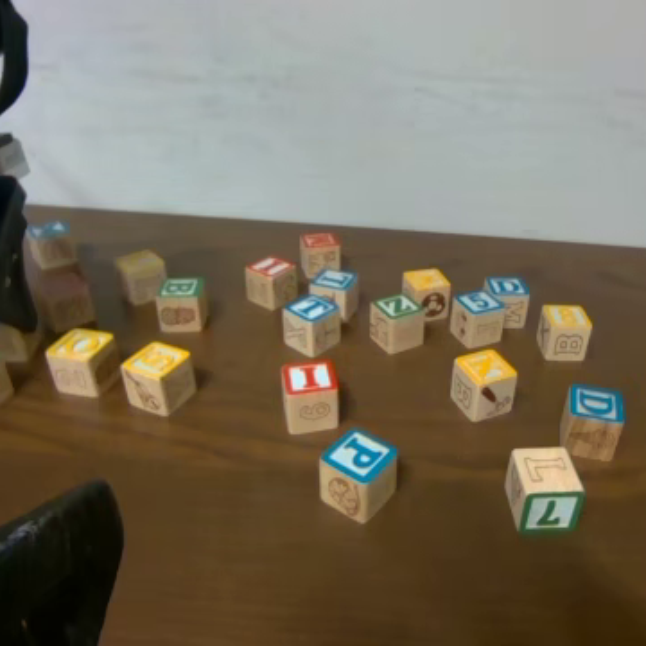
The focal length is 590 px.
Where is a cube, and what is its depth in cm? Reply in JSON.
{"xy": [361, 458], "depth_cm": 29.3}
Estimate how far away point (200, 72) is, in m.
0.548
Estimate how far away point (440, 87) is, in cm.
54.6
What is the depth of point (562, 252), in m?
0.597
